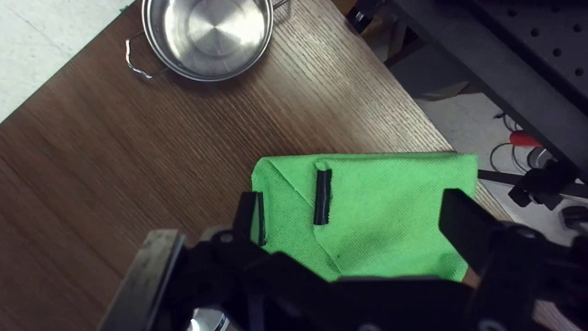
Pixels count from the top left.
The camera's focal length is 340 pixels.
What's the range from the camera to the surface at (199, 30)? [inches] 10.9 inches.
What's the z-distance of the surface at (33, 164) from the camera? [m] 0.290 meters.
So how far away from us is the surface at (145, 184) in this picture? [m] 0.293 meters.
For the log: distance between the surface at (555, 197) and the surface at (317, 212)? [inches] 9.6 inches.
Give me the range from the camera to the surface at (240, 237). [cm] 11.6 centimeters.
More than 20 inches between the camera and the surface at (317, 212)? No.
